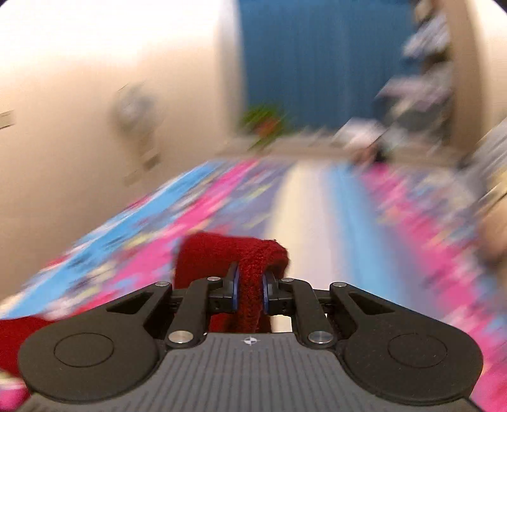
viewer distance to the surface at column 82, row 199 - 4.5ft
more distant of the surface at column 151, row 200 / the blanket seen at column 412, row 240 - the surface at column 151, row 200
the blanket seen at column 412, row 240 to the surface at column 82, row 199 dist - 6.0ft
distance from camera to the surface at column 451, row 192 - 2.7ft
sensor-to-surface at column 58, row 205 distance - 3.8ft
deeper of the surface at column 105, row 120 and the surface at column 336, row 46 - the surface at column 336, row 46
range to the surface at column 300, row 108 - 7.0ft
